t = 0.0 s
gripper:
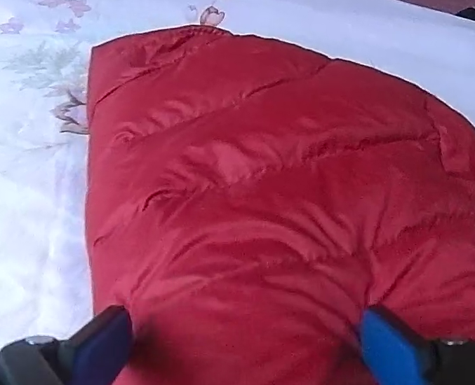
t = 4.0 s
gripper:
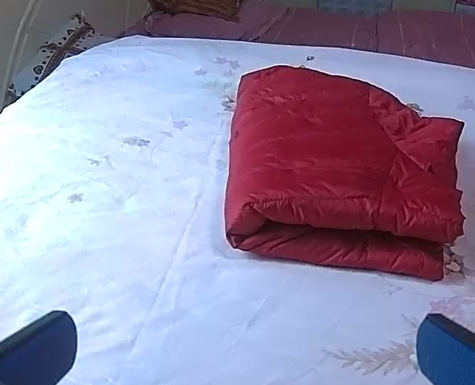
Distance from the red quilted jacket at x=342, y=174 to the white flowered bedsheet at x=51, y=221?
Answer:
0.293 m.
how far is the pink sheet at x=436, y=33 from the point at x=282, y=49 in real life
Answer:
1.214 m.
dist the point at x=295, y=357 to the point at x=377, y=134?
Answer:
0.249 m.
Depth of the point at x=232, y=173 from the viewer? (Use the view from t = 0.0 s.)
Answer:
0.197 m.
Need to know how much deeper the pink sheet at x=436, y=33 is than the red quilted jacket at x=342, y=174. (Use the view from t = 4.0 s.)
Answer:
1.460 m.
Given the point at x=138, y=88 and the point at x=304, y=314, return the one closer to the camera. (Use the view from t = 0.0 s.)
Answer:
The point at x=304, y=314.
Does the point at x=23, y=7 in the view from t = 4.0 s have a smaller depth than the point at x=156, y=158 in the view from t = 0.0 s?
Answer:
No.
